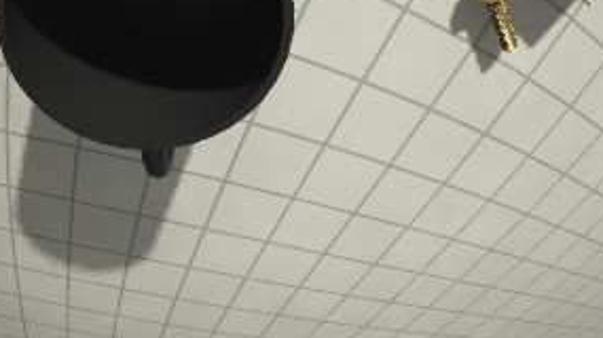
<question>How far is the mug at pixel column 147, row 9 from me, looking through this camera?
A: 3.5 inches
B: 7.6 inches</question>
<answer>B</answer>
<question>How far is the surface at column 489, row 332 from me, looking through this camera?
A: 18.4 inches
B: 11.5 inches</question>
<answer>A</answer>
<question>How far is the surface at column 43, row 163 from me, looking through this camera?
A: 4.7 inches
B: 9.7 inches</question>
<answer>B</answer>
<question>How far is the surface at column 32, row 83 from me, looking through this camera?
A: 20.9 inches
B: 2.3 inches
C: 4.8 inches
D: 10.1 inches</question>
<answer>C</answer>
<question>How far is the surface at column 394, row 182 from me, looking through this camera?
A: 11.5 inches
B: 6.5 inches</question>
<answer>A</answer>
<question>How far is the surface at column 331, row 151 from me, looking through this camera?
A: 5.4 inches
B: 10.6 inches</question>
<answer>B</answer>
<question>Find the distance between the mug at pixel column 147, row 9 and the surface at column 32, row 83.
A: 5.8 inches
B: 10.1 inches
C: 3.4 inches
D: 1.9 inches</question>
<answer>C</answer>
